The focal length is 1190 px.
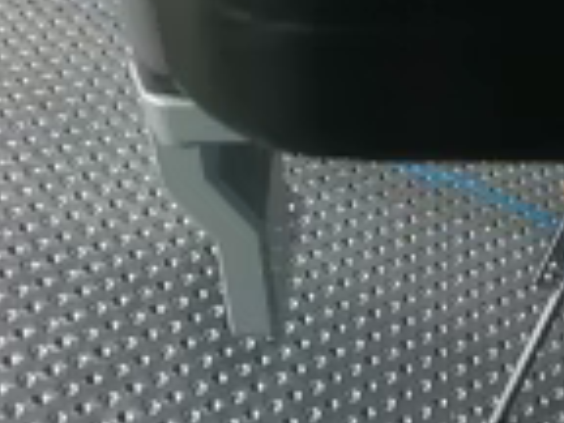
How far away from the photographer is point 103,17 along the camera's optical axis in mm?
870

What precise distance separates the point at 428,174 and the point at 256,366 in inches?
9.46

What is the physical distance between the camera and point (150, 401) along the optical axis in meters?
0.595

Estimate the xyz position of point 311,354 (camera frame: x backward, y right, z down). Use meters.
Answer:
(-0.645, 0.016, 0.078)

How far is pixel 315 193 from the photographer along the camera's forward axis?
764 millimetres

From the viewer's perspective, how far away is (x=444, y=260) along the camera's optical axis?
74.2 cm

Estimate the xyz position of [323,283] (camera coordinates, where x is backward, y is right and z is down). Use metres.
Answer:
(-0.695, 0.024, 0.042)

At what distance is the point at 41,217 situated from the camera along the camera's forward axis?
0.684 metres

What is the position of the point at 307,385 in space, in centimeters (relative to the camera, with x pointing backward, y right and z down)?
(-62.7, 1.3, 9.2)

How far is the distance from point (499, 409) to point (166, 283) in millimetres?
195

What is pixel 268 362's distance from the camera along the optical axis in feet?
2.082

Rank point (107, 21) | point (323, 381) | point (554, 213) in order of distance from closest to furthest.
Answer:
point (323, 381) → point (554, 213) → point (107, 21)

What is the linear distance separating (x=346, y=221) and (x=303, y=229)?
3.3cm

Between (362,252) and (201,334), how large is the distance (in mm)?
133

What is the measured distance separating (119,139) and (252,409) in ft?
0.753

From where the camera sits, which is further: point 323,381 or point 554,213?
point 554,213

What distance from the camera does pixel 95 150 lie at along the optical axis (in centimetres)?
74.5

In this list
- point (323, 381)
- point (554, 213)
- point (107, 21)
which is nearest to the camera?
point (323, 381)

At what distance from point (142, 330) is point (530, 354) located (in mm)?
202

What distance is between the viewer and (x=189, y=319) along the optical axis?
64.7cm

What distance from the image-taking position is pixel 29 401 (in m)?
0.578

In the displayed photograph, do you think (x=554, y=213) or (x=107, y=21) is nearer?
(x=554, y=213)
